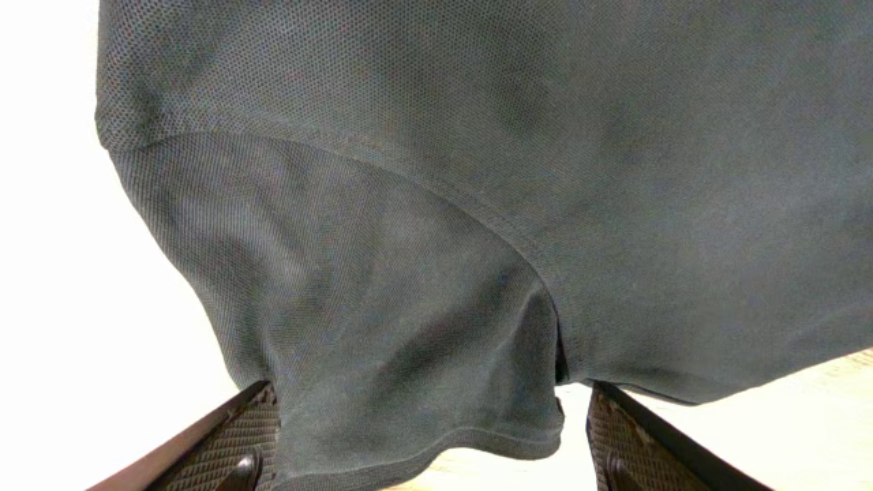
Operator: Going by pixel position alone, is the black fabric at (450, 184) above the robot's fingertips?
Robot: Yep.
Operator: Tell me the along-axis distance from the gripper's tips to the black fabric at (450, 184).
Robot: Approximately 7 cm.
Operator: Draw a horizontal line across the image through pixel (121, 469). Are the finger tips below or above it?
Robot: Above.
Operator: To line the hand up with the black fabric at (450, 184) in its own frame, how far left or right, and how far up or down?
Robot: Right 1 cm, up 3 cm.
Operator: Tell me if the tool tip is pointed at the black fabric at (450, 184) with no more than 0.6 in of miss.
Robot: nope
